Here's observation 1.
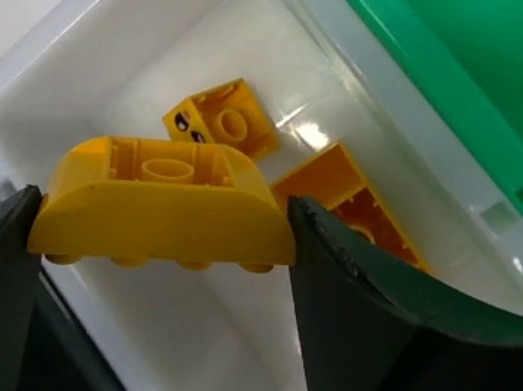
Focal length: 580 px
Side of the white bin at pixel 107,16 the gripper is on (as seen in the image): right
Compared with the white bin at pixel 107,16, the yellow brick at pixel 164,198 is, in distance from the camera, closer.
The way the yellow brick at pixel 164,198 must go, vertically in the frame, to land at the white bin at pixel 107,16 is up.
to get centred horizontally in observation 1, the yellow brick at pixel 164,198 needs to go right.
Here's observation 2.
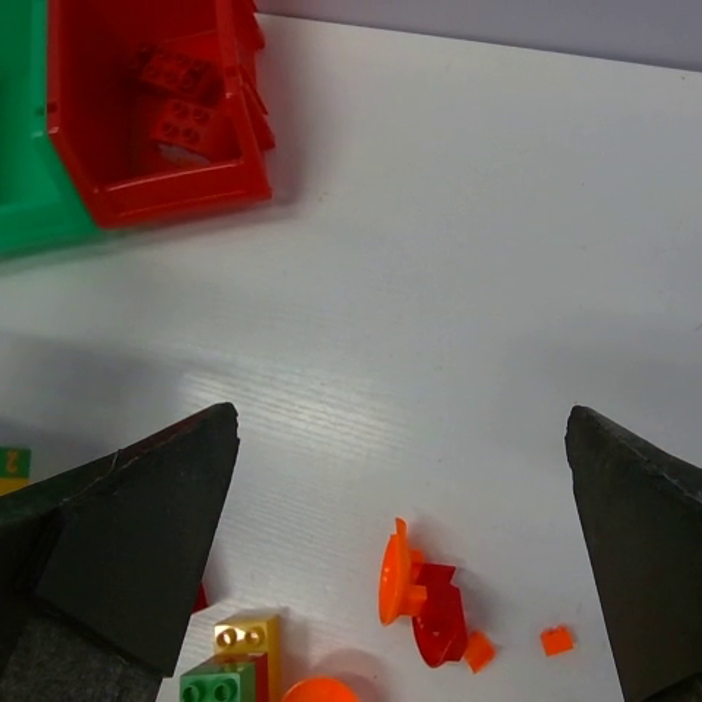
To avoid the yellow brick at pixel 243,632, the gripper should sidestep right.
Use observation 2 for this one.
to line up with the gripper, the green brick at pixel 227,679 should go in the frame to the right.
